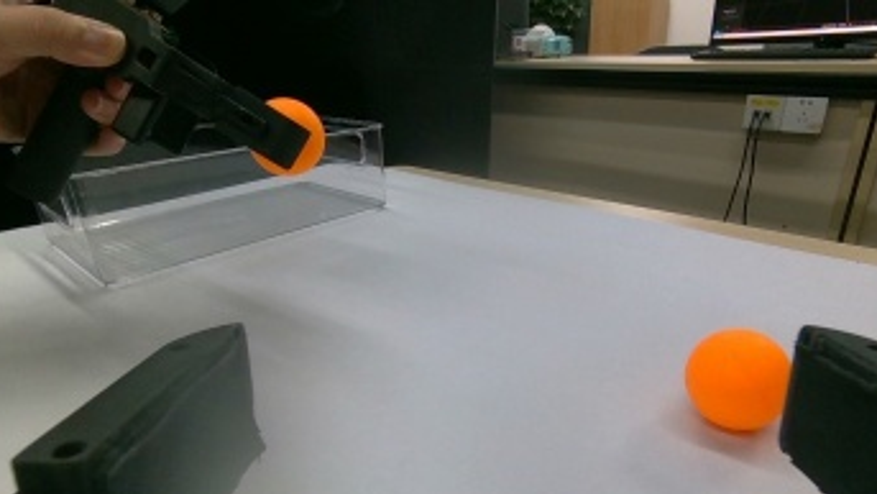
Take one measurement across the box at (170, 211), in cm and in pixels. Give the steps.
Real span ≈ 26.5 cm
Edges: (50, 238), (383, 166)
Apparent span = √((383 - 50)² + (238 - 166)²) = 341 px
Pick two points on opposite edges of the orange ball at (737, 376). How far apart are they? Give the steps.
Real span ≈ 3.9 cm
Edges: (737, 328), (737, 431)
Apparent span = 431 - 328 = 103 px
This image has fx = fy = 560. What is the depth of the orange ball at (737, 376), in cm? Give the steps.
Distance from the camera = focal length × real span / apparent span = 560 × 3.9 / 103 = 21.2 cm
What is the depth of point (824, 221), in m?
1.381
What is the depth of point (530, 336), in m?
0.300
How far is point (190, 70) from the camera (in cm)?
25.1
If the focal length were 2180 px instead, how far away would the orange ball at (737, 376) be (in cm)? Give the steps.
Distance from the camera = focal length × real span / apparent span = 2180 × 3.9 / 103 = 82.5 cm
